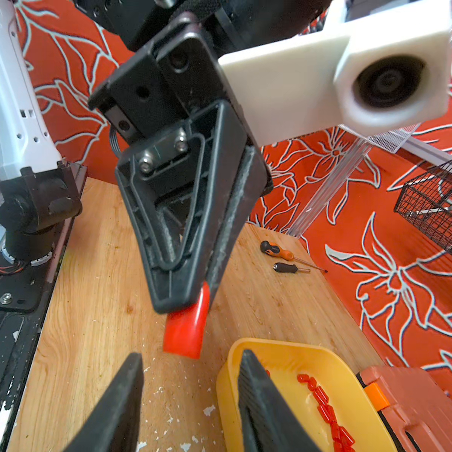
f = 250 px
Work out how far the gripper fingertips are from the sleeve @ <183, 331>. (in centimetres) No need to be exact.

3 cm, roughly.

